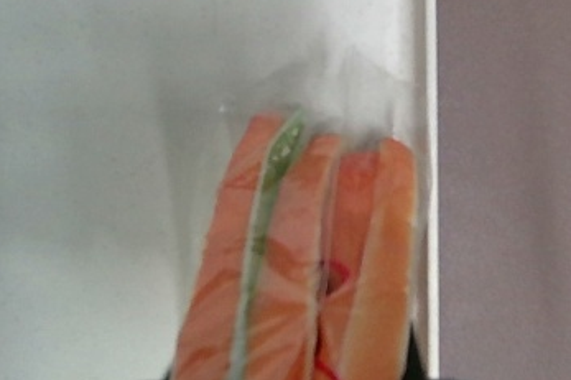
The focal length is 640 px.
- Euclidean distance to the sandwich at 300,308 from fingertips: 3.4 cm.
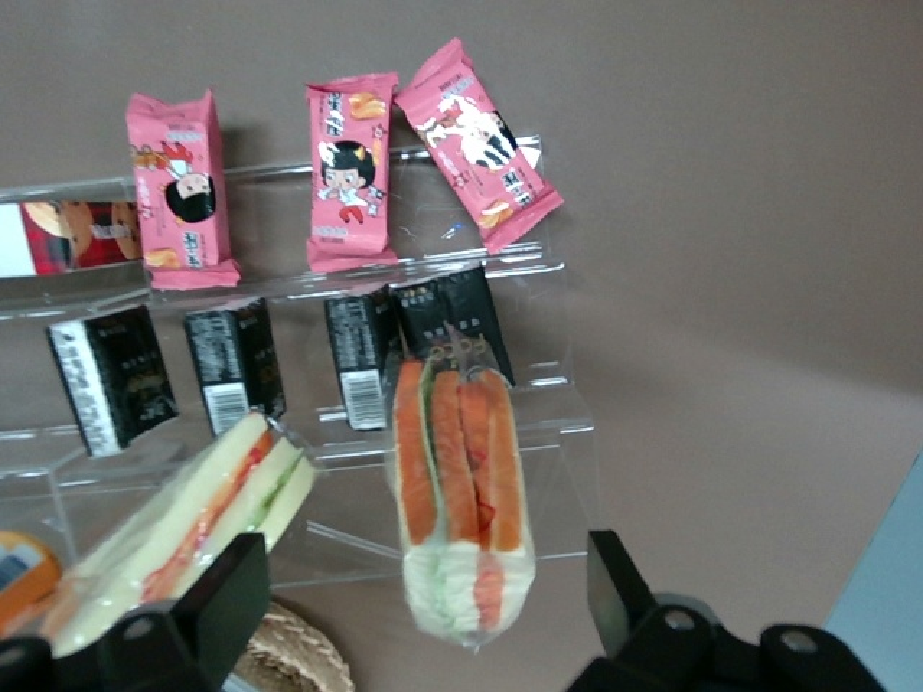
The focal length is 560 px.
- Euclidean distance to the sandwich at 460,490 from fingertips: 4.7 cm.
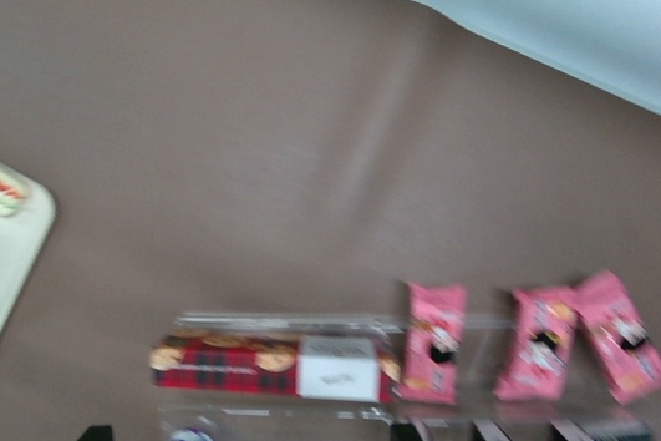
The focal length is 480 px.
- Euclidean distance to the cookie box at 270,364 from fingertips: 31.0 cm.
